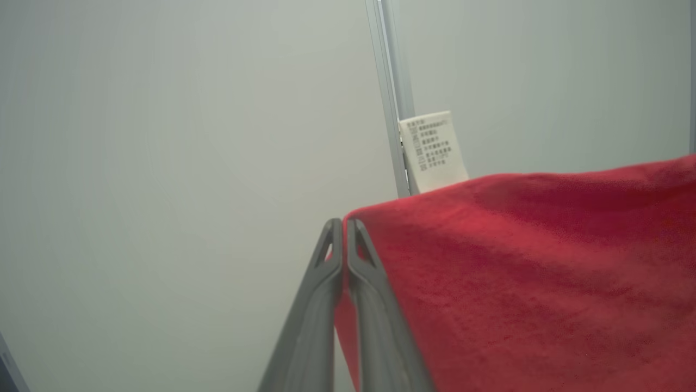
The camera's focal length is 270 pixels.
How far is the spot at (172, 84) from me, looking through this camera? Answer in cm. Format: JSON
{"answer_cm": 51.3}

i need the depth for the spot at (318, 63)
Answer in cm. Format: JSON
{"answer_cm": 56.7}

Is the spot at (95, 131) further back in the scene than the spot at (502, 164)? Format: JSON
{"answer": false}

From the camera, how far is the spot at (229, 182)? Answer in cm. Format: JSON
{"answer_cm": 55.9}

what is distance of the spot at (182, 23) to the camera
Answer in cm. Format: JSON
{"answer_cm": 50.2}

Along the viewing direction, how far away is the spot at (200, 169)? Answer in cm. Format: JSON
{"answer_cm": 54.4}

